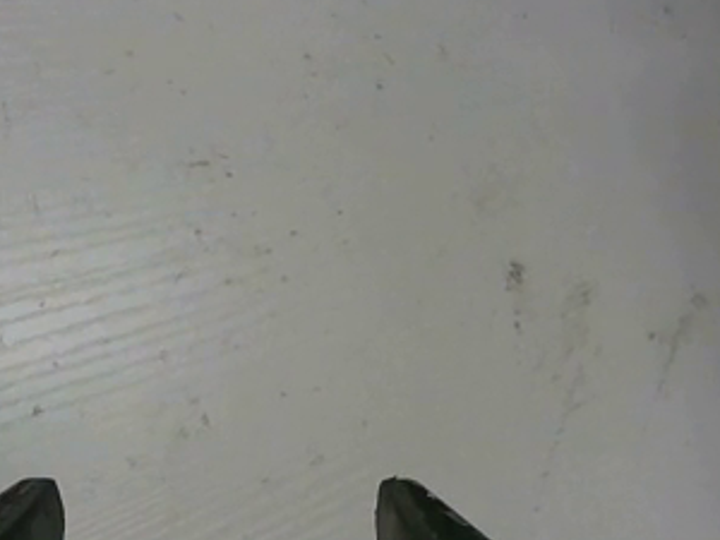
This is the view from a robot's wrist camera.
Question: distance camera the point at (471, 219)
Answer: About 0.317 m from the camera.

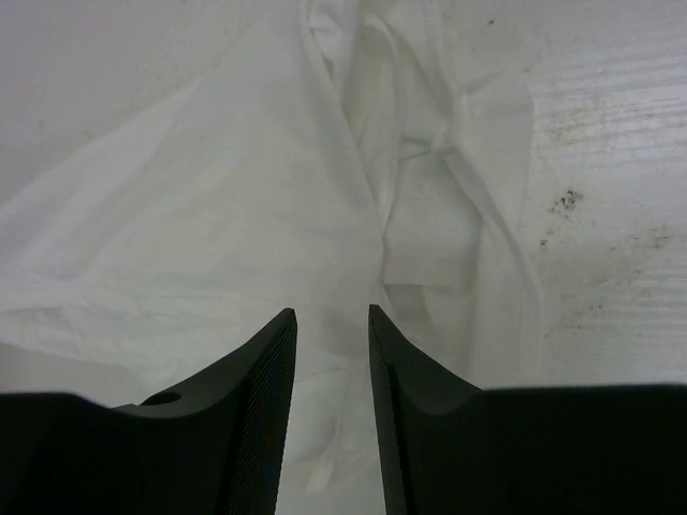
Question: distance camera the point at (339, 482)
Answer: About 0.216 m from the camera.

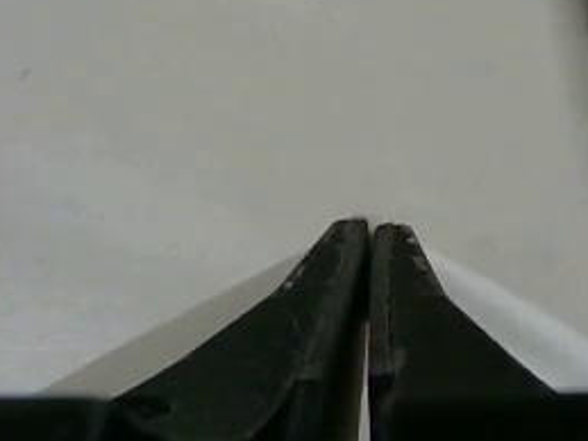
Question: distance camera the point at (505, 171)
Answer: About 0.667 m from the camera.

